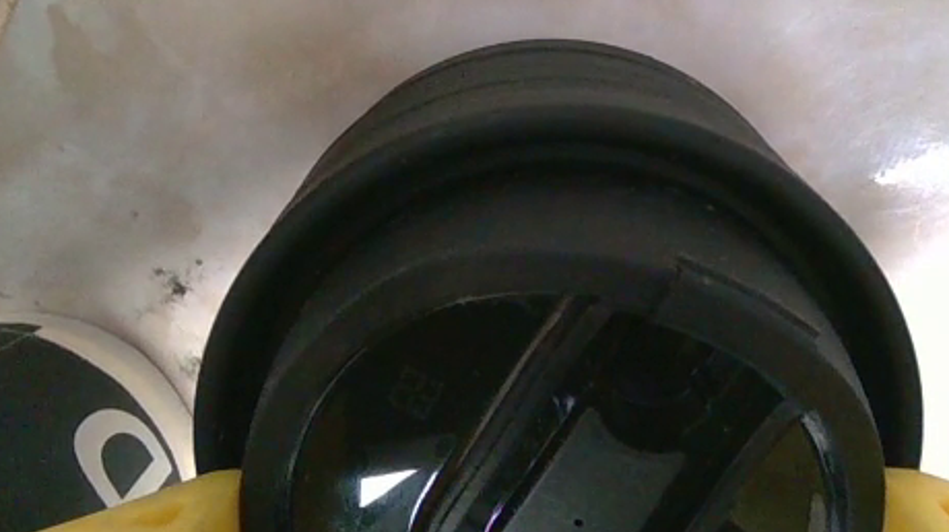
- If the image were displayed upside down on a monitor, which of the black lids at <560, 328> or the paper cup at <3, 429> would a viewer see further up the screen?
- the paper cup
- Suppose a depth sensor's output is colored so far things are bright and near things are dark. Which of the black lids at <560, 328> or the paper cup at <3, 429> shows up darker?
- the black lids
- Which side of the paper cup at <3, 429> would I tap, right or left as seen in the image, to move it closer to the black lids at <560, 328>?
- left
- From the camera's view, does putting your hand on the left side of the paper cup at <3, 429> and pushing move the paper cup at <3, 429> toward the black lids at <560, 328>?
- yes
